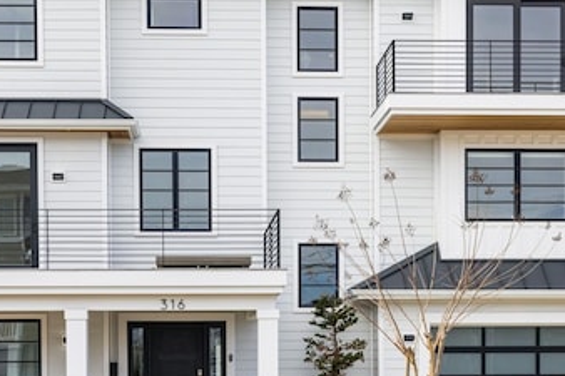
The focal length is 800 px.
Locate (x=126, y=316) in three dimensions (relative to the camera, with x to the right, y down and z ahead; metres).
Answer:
(-3.00, 2.47, 15.14)

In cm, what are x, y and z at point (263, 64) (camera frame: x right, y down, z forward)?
(-38, -241, 1554)

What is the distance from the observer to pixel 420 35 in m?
15.9

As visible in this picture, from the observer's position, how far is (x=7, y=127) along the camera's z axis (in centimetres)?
1411

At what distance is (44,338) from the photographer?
14.7m

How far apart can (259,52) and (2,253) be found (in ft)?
20.2

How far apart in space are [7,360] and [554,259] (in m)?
10.5

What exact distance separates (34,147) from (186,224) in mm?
3199

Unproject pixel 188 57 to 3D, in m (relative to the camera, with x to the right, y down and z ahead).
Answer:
(-1.84, -2.54, 15.48)

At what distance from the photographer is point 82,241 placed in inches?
576

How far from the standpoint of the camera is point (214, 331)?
1540cm

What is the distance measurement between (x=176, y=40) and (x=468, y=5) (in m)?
5.70

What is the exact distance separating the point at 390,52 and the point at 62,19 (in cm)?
627

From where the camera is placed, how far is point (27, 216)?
14.5m

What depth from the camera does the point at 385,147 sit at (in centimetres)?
1585

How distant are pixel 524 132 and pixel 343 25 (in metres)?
4.10

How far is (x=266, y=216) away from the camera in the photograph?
15475mm

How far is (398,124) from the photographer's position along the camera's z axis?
49.8ft
